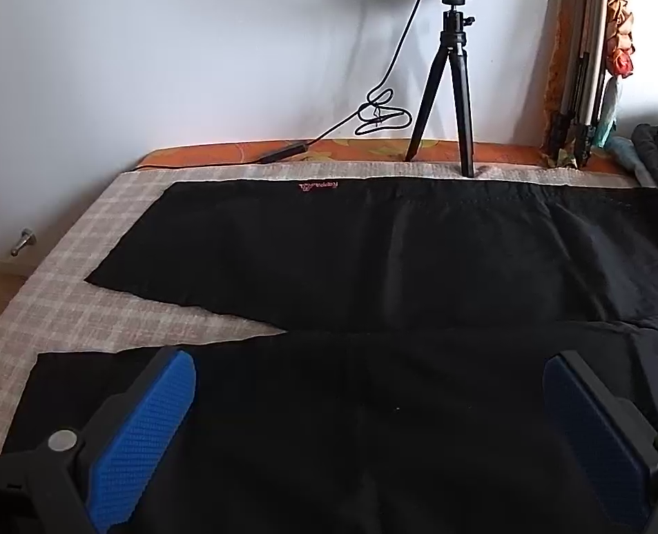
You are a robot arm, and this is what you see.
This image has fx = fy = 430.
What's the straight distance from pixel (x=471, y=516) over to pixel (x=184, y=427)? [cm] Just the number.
19.0
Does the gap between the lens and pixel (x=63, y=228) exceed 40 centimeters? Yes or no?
yes
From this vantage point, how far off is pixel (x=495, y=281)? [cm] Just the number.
35.5
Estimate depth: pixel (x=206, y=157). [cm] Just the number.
62.2
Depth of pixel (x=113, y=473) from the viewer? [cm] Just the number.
6.9
